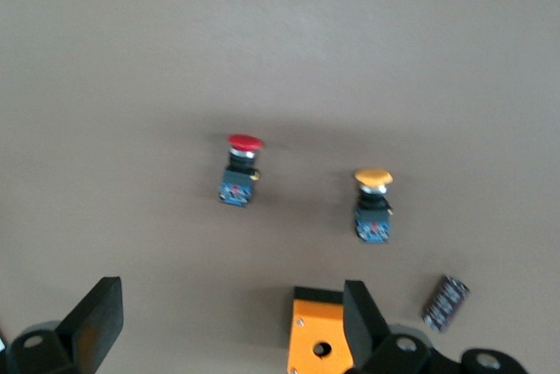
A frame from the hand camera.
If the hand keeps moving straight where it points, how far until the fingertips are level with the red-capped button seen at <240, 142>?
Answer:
It's 26.3 centimetres.
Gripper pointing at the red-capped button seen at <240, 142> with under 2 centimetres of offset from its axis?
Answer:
No.
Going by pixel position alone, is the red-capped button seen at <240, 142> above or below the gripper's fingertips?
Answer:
The red-capped button seen at <240, 142> appears above the gripper's fingertips in the image.
